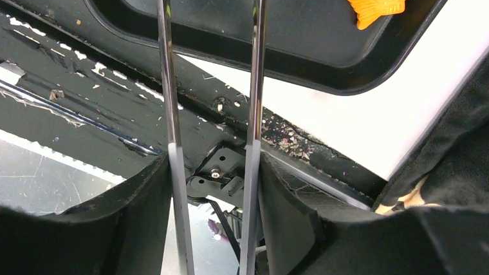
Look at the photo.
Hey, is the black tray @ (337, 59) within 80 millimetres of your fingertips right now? Nope.
